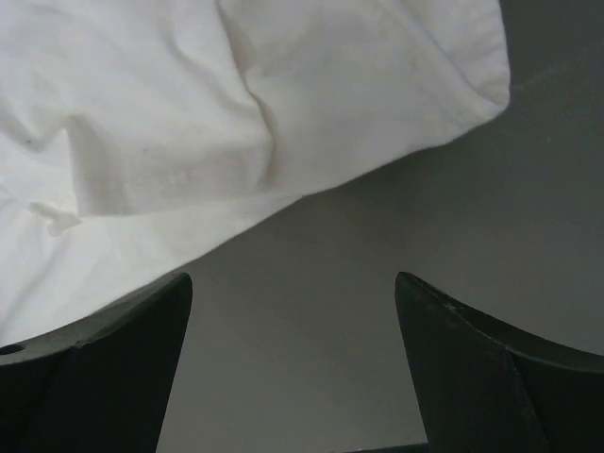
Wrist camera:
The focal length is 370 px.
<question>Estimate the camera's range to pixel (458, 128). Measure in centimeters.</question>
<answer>It's 14.4 centimeters away.</answer>
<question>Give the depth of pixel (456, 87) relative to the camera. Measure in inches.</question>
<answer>5.5 inches or so.</answer>
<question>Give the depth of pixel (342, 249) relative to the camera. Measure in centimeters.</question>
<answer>Roughly 20.1 centimeters.</answer>
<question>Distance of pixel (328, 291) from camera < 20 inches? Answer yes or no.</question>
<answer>yes</answer>
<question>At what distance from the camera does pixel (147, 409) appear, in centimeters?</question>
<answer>10.5 centimeters, roughly.</answer>
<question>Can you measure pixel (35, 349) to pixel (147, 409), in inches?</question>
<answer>That's roughly 1.7 inches.</answer>
